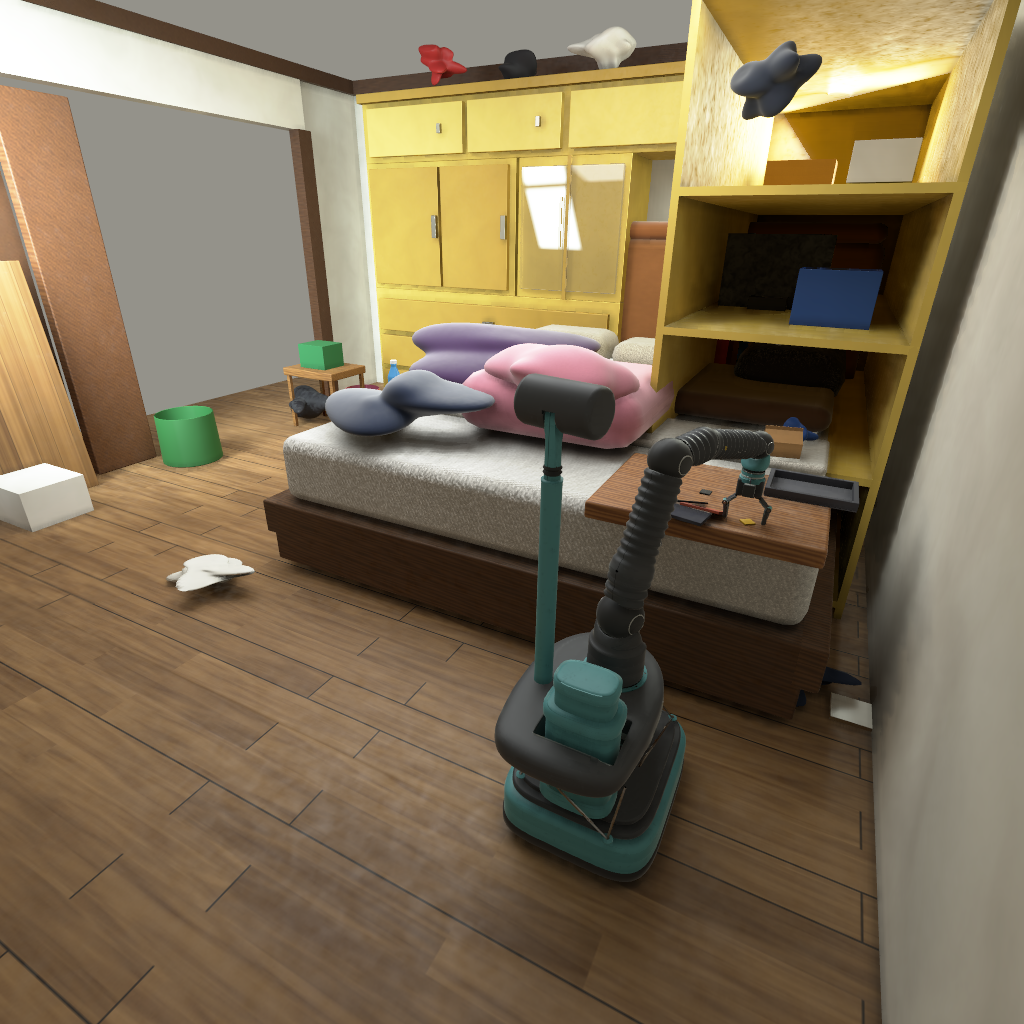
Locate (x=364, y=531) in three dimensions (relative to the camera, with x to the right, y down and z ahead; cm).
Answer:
(-61.9, 8.2, 253.1)

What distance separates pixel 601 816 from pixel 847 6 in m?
2.69

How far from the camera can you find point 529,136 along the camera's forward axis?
4.14 m

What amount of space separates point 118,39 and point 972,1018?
5.45m

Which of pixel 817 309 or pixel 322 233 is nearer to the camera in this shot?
pixel 817 309

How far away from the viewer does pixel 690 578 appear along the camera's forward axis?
1.97 m

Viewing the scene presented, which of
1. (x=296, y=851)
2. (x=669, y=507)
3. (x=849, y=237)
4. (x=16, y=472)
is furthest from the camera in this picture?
(x=849, y=237)

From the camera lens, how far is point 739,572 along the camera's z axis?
1.89 meters

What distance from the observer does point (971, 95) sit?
1.99m

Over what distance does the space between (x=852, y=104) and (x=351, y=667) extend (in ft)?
13.69

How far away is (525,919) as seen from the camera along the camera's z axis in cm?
142.1

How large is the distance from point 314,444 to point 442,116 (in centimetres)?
314.8

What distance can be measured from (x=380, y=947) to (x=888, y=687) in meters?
1.61

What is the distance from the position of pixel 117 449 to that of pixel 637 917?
4.11 m

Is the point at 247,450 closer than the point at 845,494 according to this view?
No

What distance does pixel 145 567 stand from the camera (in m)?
2.87

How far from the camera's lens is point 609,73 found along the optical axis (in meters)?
3.79

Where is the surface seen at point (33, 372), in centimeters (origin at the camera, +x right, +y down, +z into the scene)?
(-269.6, -78.6, 339.7)

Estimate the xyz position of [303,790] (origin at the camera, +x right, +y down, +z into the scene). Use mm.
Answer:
(-602, 804, 1740)

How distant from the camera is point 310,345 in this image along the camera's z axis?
4.64 meters

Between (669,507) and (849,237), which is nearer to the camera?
(669,507)

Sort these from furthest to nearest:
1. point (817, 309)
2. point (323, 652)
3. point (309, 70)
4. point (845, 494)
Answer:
point (309, 70), point (817, 309), point (323, 652), point (845, 494)

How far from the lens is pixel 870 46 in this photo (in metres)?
2.47
